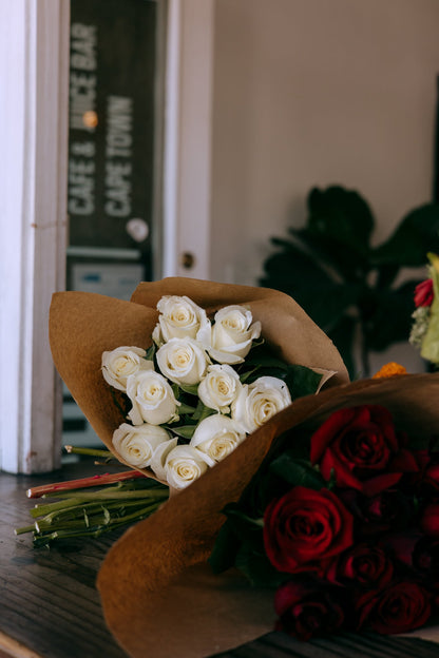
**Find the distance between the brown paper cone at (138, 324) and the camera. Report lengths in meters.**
1.248 m.

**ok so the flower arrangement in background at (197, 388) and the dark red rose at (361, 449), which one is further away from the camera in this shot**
The flower arrangement in background is further away.

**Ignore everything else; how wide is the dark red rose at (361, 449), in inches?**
3.3 in, roughly.

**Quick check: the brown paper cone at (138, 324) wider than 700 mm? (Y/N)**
N

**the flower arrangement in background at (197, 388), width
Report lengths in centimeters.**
Somewhere near 20.2 cm.

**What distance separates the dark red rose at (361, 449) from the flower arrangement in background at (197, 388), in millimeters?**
The distance is about 248 mm.

